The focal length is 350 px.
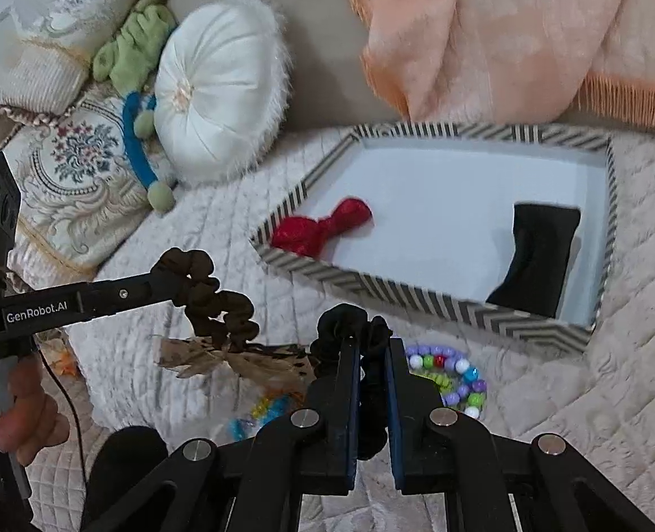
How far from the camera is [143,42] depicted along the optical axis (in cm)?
68.3

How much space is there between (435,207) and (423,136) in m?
0.12

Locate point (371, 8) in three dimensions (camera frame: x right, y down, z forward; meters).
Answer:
(0.053, -0.373, 0.400)

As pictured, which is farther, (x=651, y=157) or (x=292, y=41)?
(x=292, y=41)

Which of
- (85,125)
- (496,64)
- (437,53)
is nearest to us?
(496,64)

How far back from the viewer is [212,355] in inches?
8.26

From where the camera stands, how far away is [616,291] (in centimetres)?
19.2

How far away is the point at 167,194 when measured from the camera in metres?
0.66

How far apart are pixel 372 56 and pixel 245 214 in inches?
11.41

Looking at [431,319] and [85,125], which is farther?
[85,125]

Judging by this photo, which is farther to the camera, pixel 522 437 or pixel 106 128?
pixel 106 128

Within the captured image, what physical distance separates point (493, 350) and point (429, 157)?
26.3cm

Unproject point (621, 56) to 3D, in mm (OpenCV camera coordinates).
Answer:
(307, -228, 219)

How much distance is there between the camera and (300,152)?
1.893 feet

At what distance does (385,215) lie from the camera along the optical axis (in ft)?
1.17

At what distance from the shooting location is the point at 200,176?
2.077 ft

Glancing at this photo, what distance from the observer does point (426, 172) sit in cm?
37.8

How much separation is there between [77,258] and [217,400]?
568 millimetres

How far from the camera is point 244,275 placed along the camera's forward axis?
0.40m

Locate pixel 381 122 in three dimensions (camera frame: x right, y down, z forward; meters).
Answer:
(0.091, -0.253, 0.571)

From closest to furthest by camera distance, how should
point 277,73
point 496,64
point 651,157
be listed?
1. point 651,157
2. point 496,64
3. point 277,73

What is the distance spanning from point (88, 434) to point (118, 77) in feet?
2.65

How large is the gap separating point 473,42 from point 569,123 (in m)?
0.16
